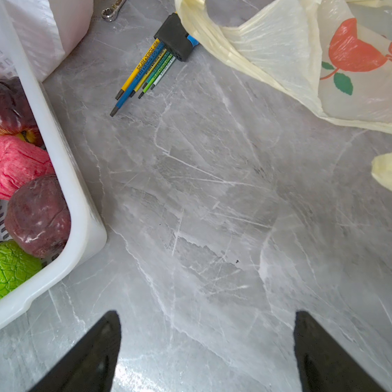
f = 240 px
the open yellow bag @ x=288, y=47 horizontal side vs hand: right
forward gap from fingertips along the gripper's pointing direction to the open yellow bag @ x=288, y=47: 0.163 metres
